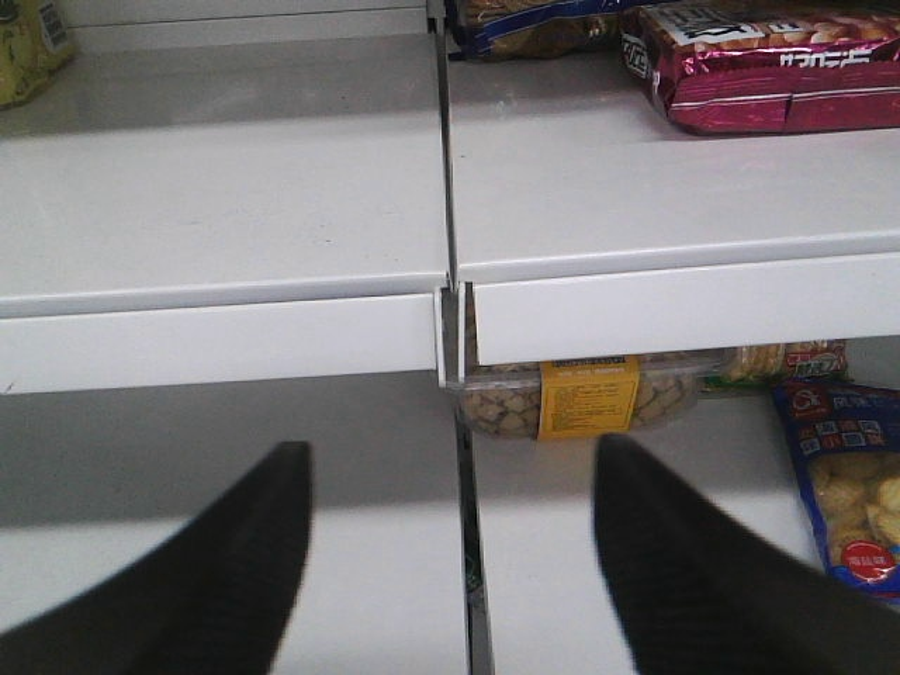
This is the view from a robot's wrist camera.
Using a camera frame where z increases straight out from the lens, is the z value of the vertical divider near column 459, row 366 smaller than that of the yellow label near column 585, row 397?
yes
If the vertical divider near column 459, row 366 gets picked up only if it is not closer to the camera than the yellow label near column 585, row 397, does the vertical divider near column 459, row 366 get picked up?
no
